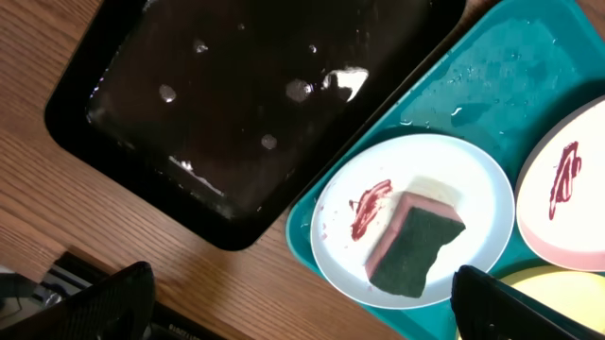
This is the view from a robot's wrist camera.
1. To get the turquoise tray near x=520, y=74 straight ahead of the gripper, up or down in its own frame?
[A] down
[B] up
B
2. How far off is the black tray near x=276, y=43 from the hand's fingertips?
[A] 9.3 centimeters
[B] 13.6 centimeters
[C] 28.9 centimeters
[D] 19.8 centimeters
D
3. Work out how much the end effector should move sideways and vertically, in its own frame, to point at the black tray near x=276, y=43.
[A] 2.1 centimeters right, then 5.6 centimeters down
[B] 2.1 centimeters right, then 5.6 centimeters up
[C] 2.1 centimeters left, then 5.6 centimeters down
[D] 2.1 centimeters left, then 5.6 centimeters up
D
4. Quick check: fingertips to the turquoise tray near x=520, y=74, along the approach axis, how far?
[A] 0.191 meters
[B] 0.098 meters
A
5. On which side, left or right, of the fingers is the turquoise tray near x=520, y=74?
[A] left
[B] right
B
